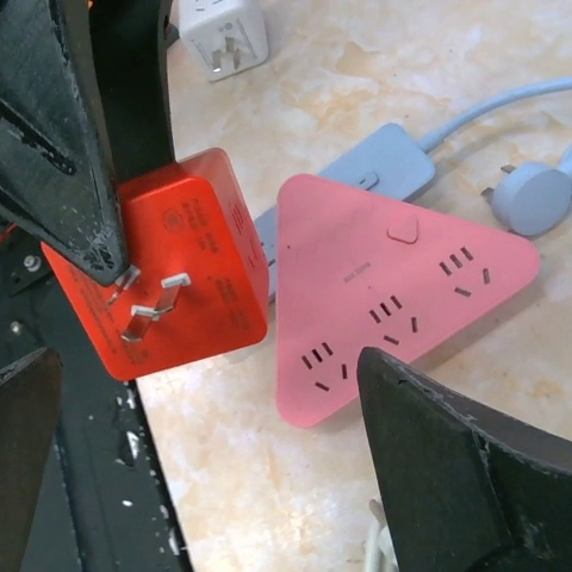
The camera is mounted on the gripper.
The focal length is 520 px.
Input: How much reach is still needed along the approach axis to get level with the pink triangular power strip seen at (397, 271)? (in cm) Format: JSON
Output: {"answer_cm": 9.5}
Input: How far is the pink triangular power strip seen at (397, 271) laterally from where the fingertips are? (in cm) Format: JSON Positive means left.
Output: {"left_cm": -9.2}
